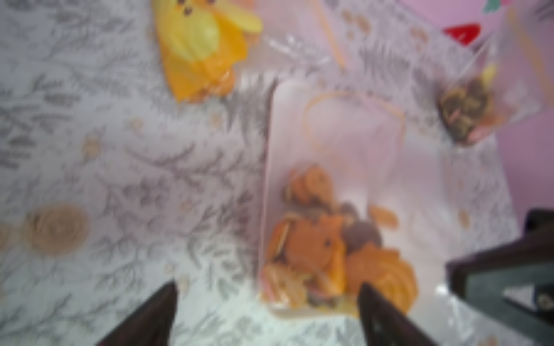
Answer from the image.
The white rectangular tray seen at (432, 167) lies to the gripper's right.
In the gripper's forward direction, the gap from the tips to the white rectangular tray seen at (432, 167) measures 27.3 centimeters.
